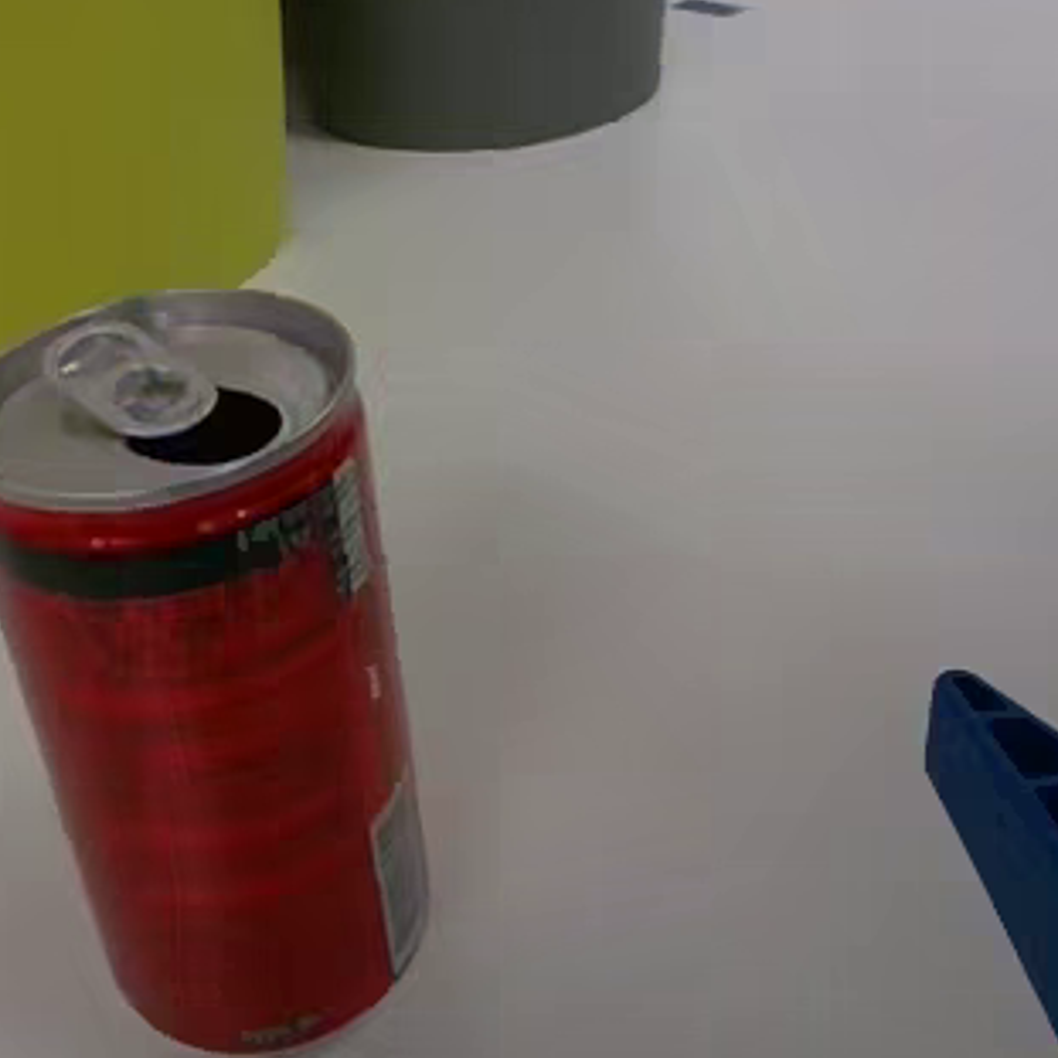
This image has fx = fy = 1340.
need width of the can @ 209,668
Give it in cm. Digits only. 4.9
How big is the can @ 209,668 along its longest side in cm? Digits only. 11.0
